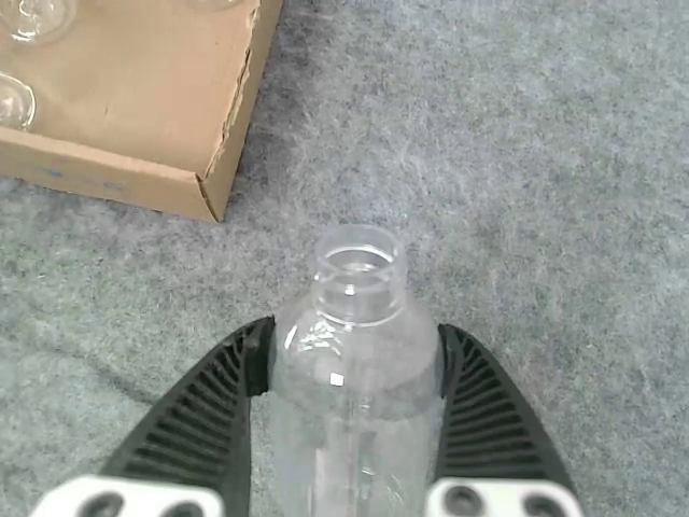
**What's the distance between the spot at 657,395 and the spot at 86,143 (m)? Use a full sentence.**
The Euclidean distance from the spot at 657,395 to the spot at 86,143 measures 0.283m.

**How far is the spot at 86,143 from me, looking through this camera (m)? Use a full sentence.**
The range from the camera to the spot at 86,143 is 0.222m.

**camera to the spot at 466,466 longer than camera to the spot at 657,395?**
no

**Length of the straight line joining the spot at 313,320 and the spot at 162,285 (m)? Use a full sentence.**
distance from the spot at 313,320 to the spot at 162,285 is roughly 0.105m

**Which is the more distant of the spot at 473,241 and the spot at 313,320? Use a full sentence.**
In terms of distance to the camera, between the spot at 473,241 and the spot at 313,320 the larger belongs to the spot at 473,241.

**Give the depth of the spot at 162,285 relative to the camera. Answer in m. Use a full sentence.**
From the look of it, the spot at 162,285 is 0.210m from the camera.

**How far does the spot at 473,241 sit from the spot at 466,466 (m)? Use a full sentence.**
The real-world distance between the spot at 466,466 and the spot at 473,241 is approximately 0.157m.

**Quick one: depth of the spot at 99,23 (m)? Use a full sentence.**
From the viewpoint of this photo, the spot at 99,23 is 0.239m away.

